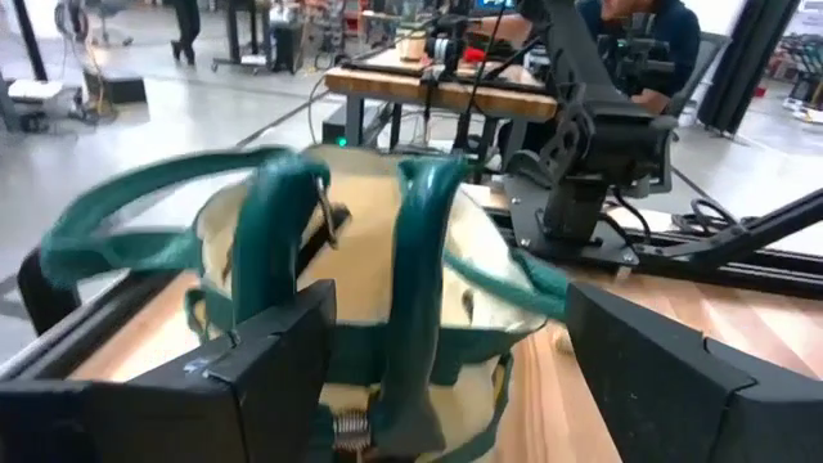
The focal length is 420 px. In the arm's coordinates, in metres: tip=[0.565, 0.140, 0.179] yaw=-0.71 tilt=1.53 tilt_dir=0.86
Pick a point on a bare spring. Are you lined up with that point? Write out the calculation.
Bare spring: pixel (349, 431)
Spot straight below the gripper: (452, 307)
Error right in the picture: about -0.025 m
Error up in the picture: about -0.002 m
Picture right, in the arm's axes = (cos(yaw), sin(yaw)) = (cos(-0.71), sin(-0.71)) = (0.758, -0.652)
Picture up, in the arm's axes = (-sin(yaw), cos(yaw)) = (0.652, 0.758)
Move = error right * picture right + error up * picture up = -0.025 * (0.758, -0.652) + (-0.002) * (0.652, 0.758) = (-0.020, 0.015) m
Target = tip + move = (0.565, 0.140) + (-0.020, 0.015) = (0.545, 0.155) m
Length of the move = sqrt((-0.020)^2 + 0.015^2) = 0.025 m
Lined up (within 0.02 m)? 0.025 >= 0.02, so no
